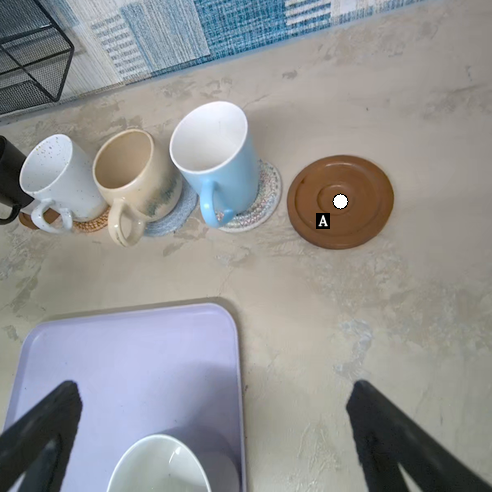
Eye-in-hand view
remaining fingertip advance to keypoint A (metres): 0.236
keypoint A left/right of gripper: right
